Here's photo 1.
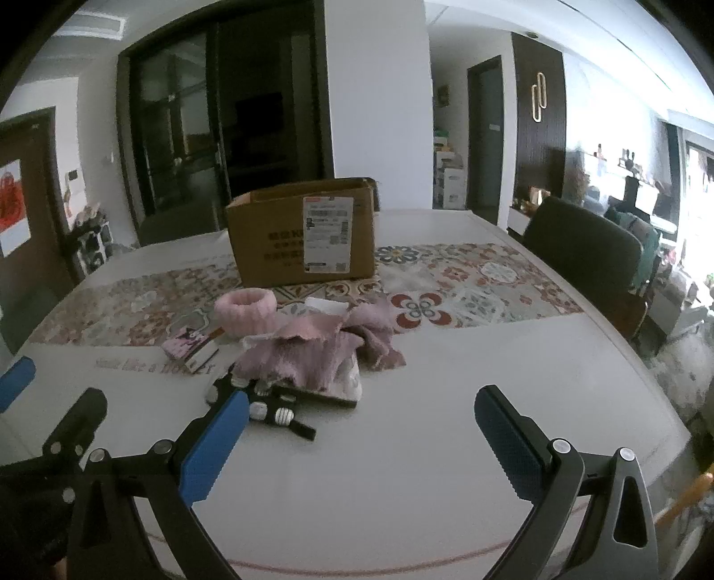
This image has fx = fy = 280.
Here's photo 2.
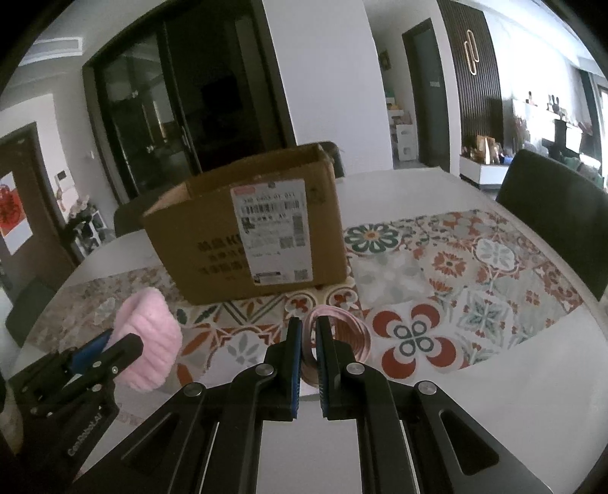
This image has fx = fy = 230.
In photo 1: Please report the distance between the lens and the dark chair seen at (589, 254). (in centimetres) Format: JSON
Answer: {"value_cm": 42.4}
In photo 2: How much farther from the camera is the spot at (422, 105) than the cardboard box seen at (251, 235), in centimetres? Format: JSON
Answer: {"value_cm": 226.3}
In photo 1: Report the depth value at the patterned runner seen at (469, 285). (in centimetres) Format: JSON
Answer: {"value_cm": 43.4}
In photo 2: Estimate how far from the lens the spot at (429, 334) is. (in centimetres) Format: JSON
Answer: {"value_cm": 20.7}
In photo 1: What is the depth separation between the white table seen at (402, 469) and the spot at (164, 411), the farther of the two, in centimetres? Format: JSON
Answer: {"value_cm": 4.4}
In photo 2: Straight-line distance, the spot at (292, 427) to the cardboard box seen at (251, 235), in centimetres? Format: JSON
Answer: {"value_cm": 19.5}
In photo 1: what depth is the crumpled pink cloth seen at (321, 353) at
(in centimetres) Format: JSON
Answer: {"value_cm": 26.2}
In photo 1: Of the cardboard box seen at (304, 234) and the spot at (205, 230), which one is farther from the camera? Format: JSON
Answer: {"value": "spot at (205, 230)"}
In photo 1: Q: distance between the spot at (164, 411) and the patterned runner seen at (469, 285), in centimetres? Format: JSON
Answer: {"value_cm": 47.7}
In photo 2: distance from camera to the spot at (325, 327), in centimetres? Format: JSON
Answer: {"value_cm": 10.1}
